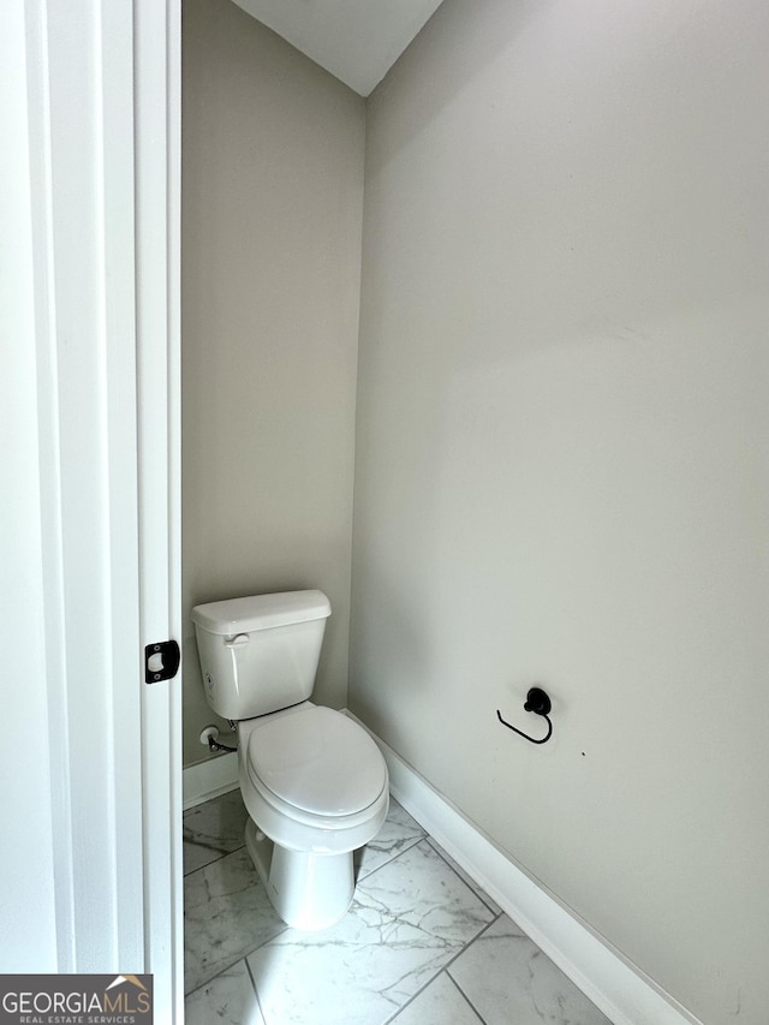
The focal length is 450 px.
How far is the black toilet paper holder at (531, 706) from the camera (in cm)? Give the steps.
Edges: (536, 686), (536, 745)
True size ≈ 15.0 cm
Apparent size = 745 − 686 = 59 px
Distance from the camera = focal length × true size ÷ apparent size = 450 × 15.0 ÷ 59 = 114.4 cm
